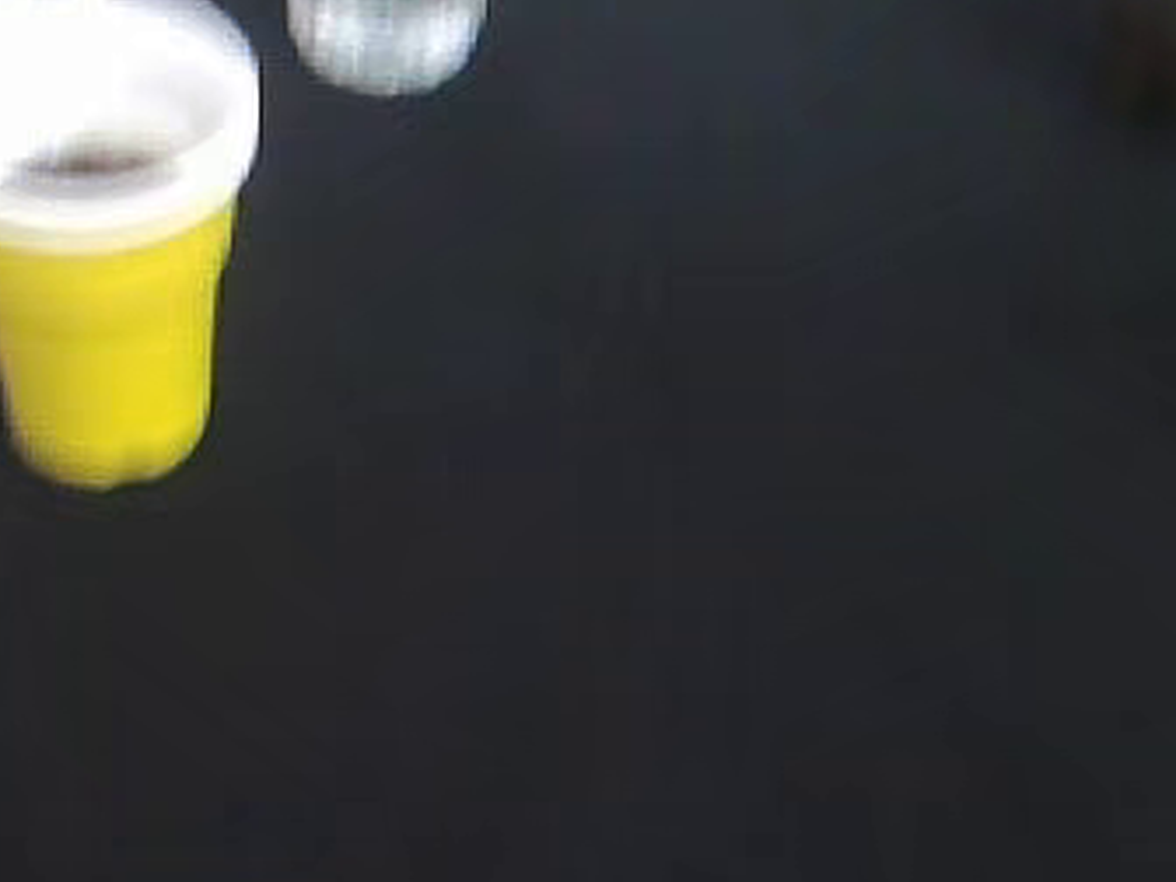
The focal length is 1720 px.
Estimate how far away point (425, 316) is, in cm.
43.1
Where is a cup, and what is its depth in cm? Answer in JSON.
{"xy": [75, 134], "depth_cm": 38.1}
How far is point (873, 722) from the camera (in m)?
0.36
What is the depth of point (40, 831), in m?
0.33
